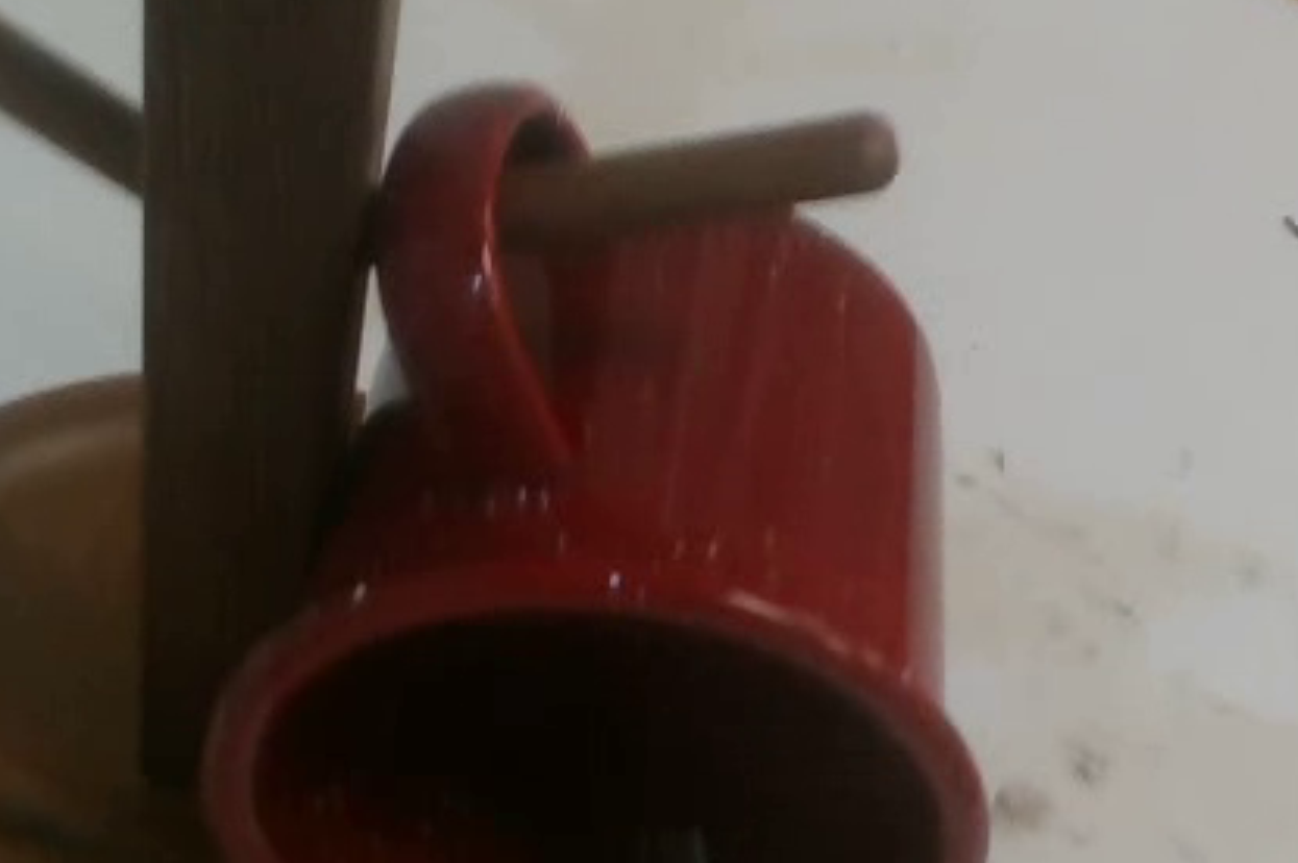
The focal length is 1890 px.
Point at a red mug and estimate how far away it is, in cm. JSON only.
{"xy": [623, 595], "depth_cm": 21.4}
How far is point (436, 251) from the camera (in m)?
0.216
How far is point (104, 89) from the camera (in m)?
0.216
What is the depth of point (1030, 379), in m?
0.446
